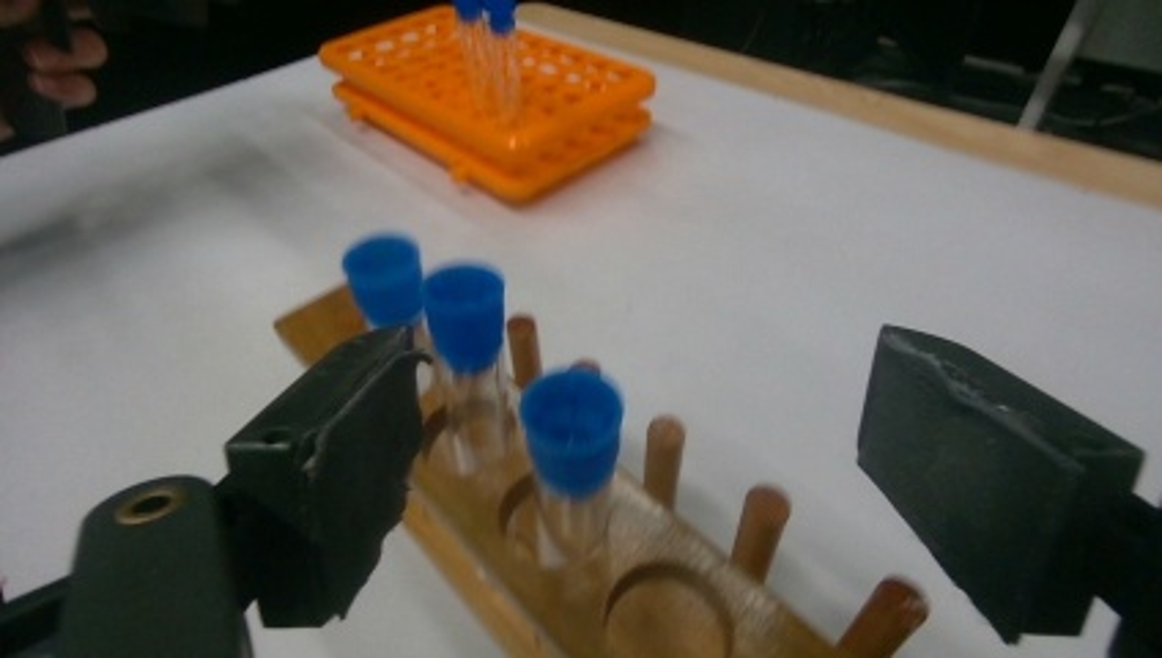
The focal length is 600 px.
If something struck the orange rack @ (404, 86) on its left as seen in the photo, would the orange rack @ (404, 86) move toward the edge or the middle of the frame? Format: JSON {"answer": "the middle"}
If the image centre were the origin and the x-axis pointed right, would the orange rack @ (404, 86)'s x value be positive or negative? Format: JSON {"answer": "negative"}
